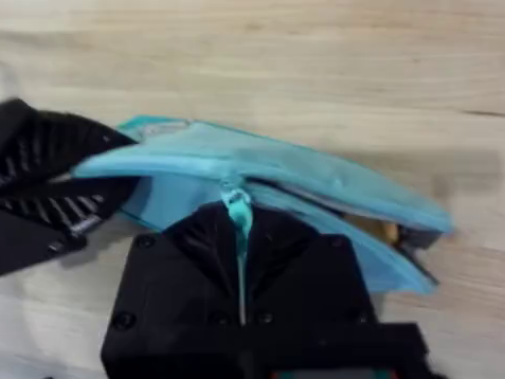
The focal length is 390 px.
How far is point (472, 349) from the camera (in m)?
0.26
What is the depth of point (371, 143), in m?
0.28
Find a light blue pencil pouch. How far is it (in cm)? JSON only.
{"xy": [204, 163], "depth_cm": 20.5}
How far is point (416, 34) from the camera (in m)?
0.27
